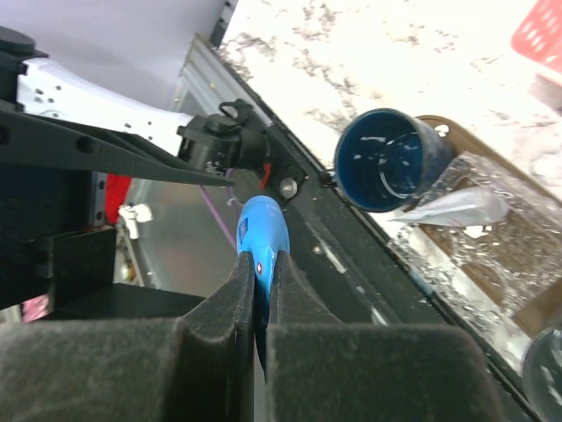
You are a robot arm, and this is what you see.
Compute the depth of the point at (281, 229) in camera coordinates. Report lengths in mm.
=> 150 mm
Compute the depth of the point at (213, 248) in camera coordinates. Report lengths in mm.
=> 660 mm
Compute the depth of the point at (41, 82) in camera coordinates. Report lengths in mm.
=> 395 mm
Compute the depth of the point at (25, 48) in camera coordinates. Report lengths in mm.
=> 391 mm
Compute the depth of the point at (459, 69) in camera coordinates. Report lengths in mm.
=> 348 mm
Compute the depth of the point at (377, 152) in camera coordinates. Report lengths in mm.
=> 358 mm
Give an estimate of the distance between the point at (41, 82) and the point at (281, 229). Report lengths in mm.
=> 405 mm
